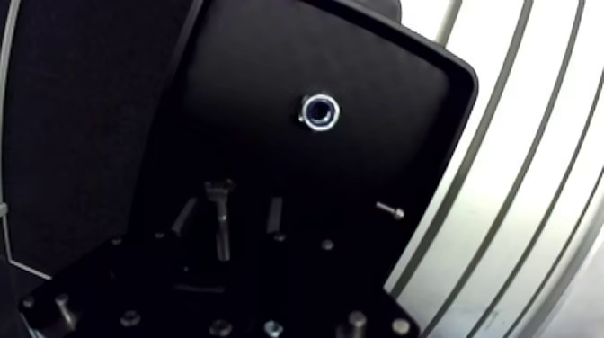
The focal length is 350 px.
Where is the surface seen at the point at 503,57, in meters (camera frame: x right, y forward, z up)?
(0.126, 0.174, 0.074)

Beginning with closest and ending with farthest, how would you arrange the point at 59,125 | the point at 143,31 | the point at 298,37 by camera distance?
1. the point at 298,37
2. the point at 143,31
3. the point at 59,125

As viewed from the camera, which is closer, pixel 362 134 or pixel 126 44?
pixel 362 134

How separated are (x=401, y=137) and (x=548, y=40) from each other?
0.131 meters

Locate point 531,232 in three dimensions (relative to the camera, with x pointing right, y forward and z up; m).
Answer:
(0.179, 0.219, -0.042)

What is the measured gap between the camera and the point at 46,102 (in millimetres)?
1032

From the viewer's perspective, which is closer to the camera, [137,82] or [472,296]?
[472,296]

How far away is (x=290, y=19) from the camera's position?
158mm

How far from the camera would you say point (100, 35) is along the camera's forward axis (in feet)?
3.216

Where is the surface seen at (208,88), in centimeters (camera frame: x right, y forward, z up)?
(-4.5, 16.7, 4.5)

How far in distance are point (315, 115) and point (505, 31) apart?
0.433 ft

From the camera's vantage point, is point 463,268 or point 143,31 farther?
point 143,31

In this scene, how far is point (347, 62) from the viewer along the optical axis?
0.168m

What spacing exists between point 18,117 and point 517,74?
154.1 centimetres

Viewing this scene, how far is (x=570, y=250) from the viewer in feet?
0.767

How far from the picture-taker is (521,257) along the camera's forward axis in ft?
0.759

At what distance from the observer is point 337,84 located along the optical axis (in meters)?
0.171

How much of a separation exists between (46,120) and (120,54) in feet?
1.370

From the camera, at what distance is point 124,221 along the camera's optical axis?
1.226 m

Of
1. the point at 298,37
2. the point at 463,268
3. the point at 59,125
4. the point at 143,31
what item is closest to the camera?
the point at 298,37

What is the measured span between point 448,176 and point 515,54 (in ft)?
0.302

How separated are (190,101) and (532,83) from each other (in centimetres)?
21.0

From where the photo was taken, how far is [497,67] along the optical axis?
0.176 m
